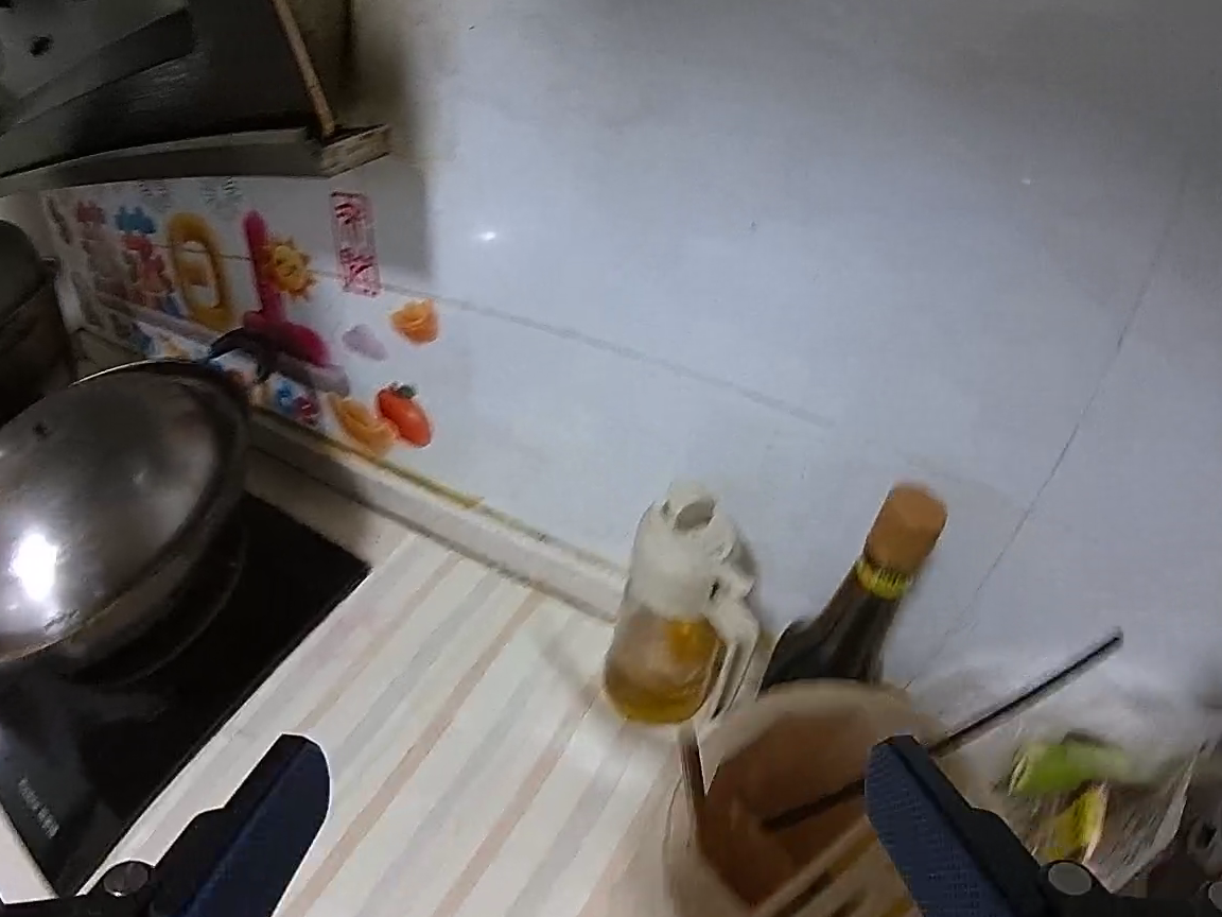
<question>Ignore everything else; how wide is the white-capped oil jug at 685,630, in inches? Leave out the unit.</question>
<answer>3.3</answer>
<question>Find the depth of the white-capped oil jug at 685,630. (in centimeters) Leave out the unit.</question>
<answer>38.2</answer>
